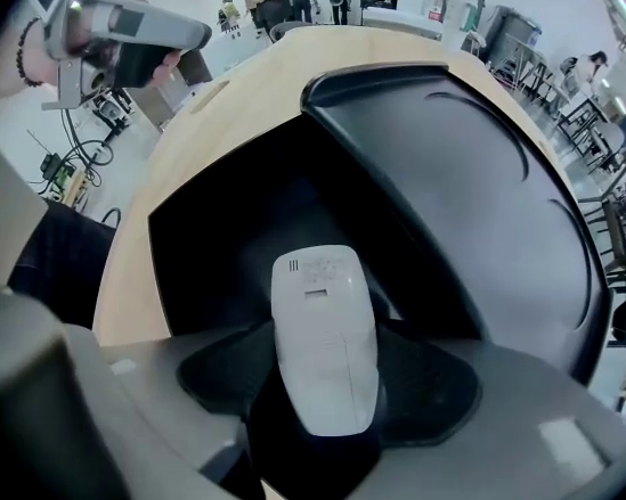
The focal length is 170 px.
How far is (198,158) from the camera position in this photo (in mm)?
176

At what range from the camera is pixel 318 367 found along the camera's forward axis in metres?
0.081

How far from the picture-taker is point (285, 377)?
0.273 ft

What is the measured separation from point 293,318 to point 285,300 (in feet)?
0.034

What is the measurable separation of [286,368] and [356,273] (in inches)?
2.47

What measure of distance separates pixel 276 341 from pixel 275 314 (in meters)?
0.015

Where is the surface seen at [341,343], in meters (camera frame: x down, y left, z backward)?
(0.047, -0.013, -0.080)

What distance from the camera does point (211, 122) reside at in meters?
0.200

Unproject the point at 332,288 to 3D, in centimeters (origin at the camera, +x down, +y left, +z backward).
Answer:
(1.9, -0.9, -8.5)

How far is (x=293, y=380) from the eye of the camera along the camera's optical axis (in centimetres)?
8.1

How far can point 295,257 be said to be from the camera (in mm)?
95

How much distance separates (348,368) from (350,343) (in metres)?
0.014

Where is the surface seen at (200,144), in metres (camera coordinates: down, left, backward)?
(-0.139, 0.155, -0.188)

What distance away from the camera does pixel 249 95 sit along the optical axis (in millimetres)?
205

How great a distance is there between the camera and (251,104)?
19.3 cm

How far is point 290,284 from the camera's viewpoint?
0.090m
